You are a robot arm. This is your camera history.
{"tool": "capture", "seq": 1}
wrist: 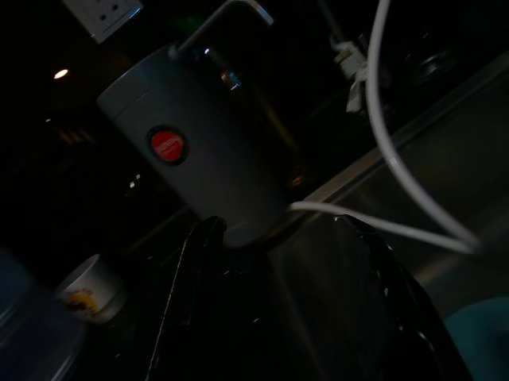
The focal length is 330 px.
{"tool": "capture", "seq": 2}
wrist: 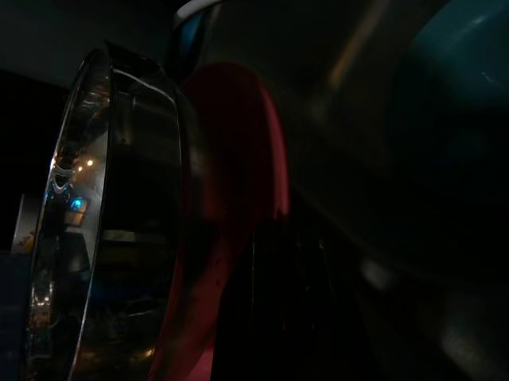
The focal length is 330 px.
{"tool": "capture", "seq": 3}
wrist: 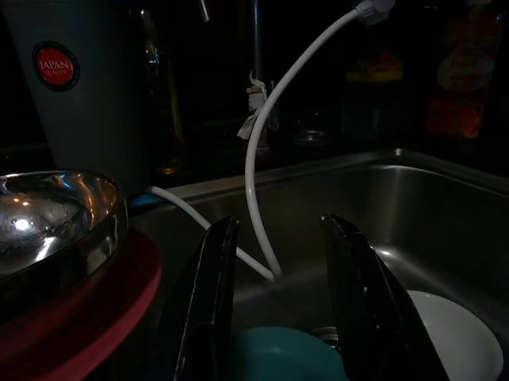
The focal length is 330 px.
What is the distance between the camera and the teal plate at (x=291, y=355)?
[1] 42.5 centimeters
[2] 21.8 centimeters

1

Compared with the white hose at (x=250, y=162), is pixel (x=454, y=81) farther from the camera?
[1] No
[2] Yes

2

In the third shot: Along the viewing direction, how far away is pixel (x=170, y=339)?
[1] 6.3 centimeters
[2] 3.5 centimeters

1

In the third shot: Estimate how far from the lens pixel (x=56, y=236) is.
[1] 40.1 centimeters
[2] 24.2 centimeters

2

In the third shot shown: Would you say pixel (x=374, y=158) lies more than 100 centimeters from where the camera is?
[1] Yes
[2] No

2

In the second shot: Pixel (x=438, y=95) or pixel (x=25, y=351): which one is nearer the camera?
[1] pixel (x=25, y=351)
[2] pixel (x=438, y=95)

1

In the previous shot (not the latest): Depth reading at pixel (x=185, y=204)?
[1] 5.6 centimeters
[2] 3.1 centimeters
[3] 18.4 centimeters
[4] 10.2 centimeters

4

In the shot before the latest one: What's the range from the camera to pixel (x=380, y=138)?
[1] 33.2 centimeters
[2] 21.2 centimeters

1

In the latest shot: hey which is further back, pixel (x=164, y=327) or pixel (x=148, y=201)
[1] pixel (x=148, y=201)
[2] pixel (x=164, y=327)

1

